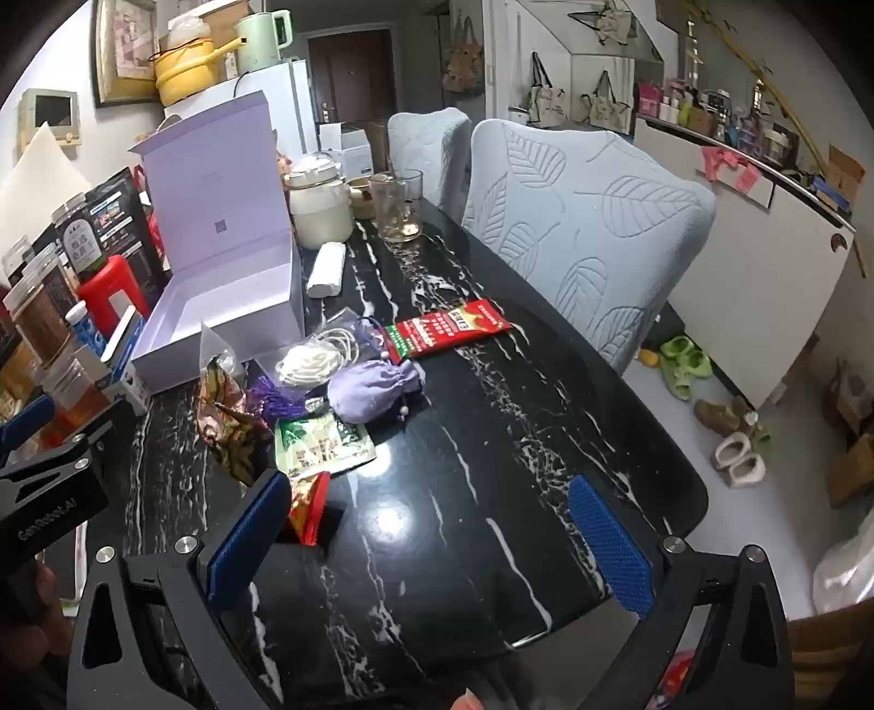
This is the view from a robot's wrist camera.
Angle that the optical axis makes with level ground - 44°
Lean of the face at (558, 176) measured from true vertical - 32°
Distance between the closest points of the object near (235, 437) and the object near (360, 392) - 6.1 centimeters
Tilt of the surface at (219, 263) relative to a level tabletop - 84°
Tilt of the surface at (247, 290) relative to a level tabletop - 2°
